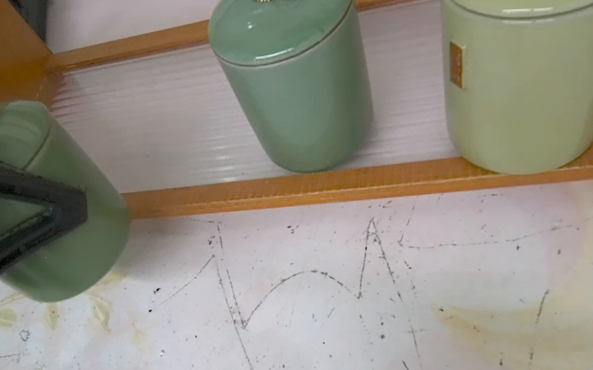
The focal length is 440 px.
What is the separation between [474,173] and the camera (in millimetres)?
241

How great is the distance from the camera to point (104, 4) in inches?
21.35

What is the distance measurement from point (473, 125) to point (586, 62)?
0.05 metres

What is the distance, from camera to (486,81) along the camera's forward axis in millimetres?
205

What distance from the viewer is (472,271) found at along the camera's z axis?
236 millimetres

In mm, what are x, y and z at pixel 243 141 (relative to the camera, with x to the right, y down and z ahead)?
(-39, -27, 336)

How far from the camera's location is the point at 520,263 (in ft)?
0.76

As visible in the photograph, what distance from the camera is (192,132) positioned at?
357 millimetres

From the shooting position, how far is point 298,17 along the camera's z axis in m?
0.22

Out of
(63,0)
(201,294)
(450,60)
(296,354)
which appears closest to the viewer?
(450,60)

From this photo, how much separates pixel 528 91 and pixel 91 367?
0.29 m

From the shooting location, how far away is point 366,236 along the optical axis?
0.879ft

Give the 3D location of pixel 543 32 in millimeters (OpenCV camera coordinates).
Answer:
(97, -54, 180)

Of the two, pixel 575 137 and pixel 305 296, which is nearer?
pixel 575 137

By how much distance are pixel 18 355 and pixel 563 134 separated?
35.7cm

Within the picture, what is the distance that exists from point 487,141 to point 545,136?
2.6 cm

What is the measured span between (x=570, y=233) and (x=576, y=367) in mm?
68

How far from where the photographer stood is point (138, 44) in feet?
1.40

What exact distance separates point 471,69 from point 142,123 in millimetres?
270

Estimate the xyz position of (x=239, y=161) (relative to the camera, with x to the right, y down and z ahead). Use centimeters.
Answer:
(-4.1, -1.4, 32.8)

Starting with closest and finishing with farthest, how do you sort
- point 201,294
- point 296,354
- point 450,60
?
1. point 450,60
2. point 296,354
3. point 201,294

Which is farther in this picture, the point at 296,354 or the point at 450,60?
the point at 296,354
